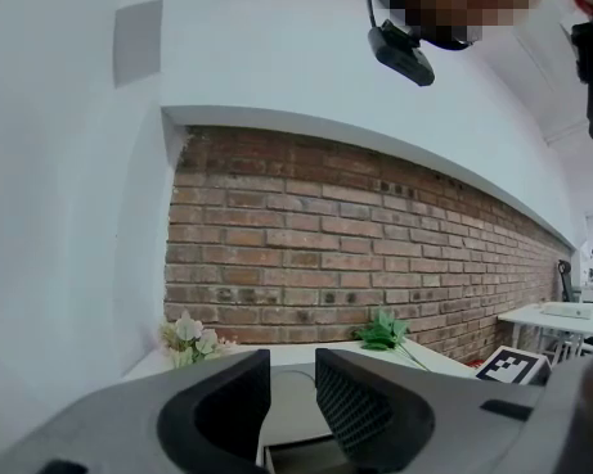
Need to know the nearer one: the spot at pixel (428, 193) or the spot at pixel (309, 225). The spot at pixel (309, 225) is closest.
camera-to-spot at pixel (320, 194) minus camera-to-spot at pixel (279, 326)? 9.7 centimetres behind.
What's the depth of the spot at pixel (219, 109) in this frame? Its depth is about 47.2 centimetres.
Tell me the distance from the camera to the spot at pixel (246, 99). Depth: 46.9 centimetres.
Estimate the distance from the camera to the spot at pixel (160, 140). About 45.3 centimetres from the camera.
